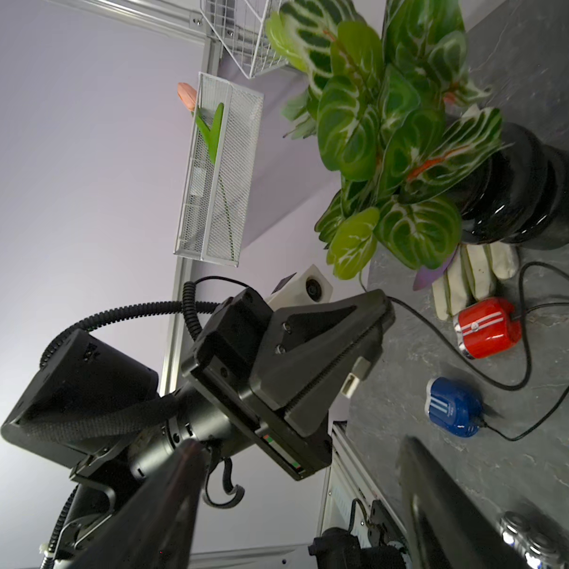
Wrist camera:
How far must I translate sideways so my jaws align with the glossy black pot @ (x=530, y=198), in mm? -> Right: 189 mm.
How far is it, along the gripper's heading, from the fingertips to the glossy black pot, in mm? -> 200 mm.
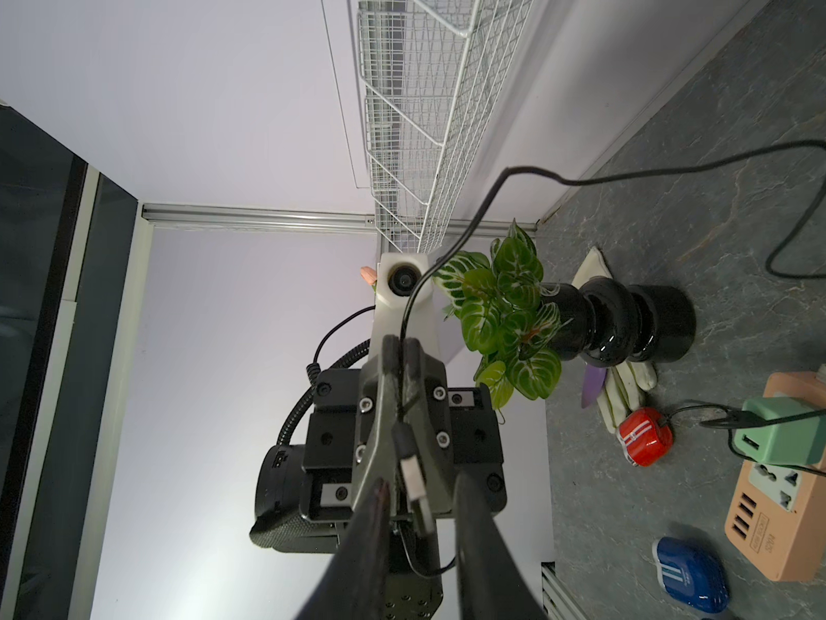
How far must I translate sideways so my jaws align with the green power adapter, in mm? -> Right: 257 mm.
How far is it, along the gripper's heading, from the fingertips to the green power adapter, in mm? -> 118 mm.
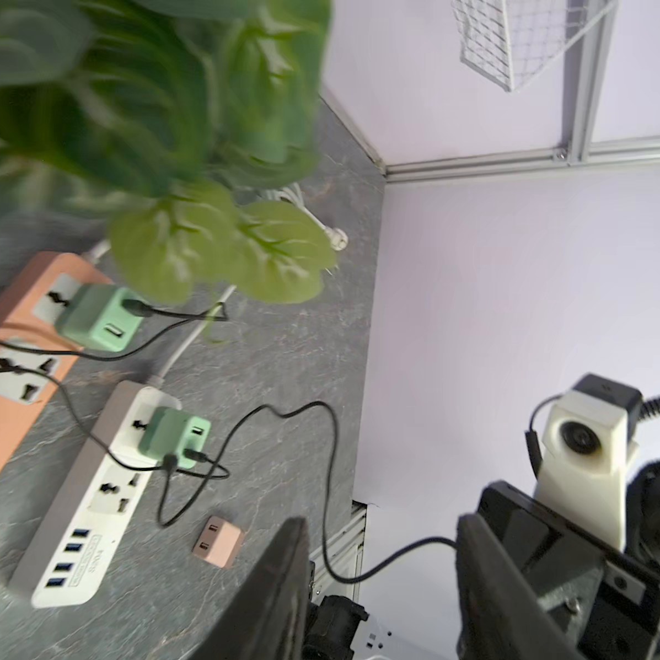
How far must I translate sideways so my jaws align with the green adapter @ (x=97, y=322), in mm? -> Left: 184 mm.
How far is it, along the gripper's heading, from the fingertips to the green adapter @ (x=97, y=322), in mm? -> 157 mm.
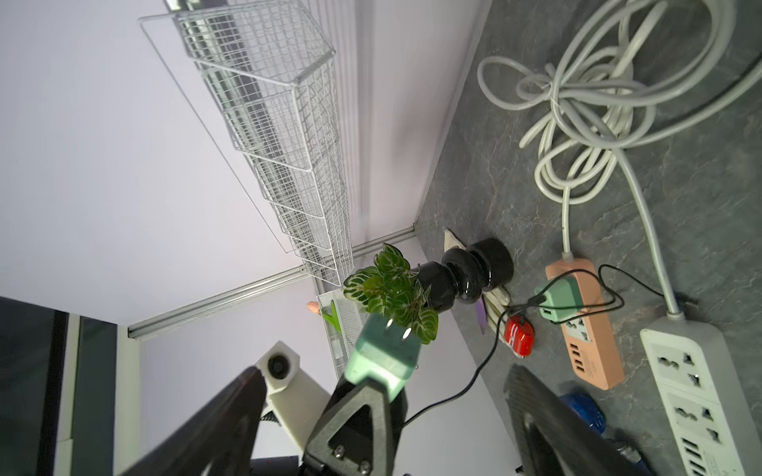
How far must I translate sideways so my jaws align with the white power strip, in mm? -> Right: 282 mm.
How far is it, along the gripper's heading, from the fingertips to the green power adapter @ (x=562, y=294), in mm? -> 203 mm.
